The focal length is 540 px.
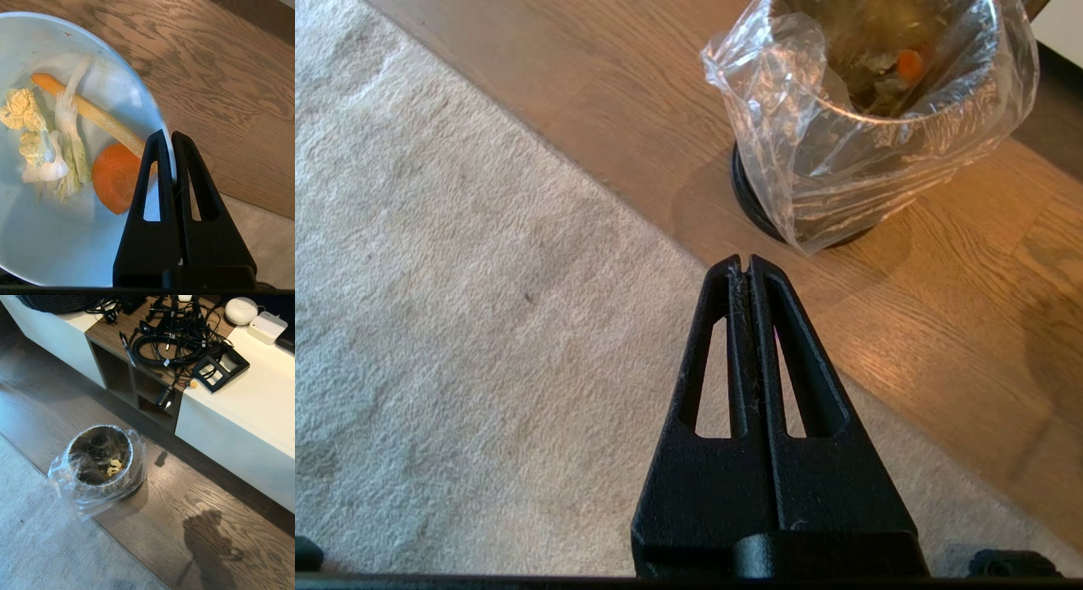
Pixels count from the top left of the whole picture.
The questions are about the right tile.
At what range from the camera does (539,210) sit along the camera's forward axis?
2.499 feet

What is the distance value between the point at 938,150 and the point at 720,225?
34.6 cm

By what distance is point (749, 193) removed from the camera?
73.4cm

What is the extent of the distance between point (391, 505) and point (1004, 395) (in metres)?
0.80

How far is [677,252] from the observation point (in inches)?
29.27

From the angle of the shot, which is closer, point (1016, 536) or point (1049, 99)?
point (1016, 536)

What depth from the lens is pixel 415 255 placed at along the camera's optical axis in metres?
0.75

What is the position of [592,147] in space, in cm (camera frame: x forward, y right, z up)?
(78.7, -13.9, 21.4)

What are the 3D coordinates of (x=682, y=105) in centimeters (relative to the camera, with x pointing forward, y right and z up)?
(80.0, -1.0, 28.0)

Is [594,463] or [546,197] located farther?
[546,197]

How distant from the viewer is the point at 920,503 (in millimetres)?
661

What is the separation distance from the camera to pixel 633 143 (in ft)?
2.59

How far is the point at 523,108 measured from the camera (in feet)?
2.64

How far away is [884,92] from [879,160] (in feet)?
0.72

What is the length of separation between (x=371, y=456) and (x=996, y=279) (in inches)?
34.08

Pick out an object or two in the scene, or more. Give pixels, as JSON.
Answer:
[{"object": "bag-lined steel trash bin", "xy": [870, 122]}]

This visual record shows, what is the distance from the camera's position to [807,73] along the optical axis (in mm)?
439

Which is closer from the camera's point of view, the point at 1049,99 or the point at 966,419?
the point at 966,419
